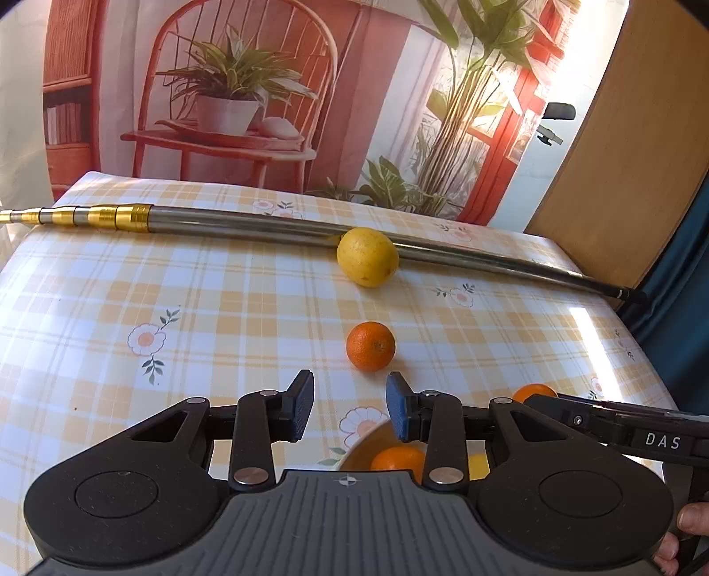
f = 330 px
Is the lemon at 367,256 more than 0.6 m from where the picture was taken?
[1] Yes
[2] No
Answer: 2
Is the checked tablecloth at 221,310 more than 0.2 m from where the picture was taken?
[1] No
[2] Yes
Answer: 2
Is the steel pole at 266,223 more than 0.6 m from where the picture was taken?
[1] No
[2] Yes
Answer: 1
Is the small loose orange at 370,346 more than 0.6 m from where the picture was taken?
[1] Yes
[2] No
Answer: 2
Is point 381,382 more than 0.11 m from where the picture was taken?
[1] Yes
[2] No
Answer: 1
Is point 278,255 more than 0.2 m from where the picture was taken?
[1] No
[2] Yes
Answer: 2
